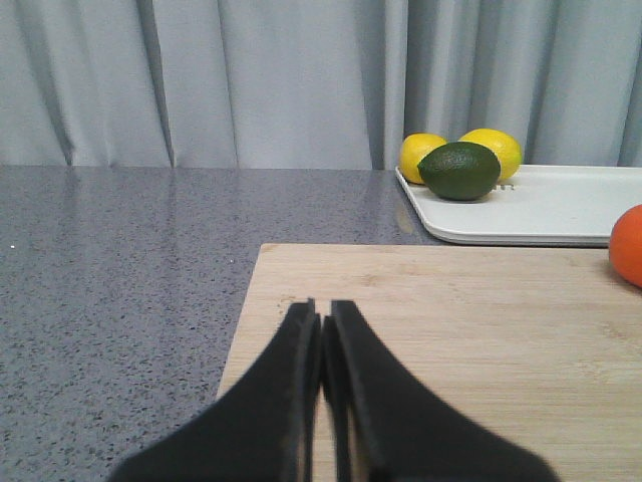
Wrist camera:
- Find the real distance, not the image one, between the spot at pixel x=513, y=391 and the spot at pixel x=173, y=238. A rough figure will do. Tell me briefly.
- Looks like 12 inches.
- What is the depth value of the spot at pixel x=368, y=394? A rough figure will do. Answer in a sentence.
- I'd say 3 inches.
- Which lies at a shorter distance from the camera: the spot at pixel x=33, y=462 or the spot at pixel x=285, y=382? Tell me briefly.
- Going with the spot at pixel x=285, y=382.
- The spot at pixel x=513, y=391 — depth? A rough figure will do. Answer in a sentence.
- It's roughly 9 inches from the lens.
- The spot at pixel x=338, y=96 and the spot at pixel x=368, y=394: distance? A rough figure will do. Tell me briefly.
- Straight line: 24 inches.
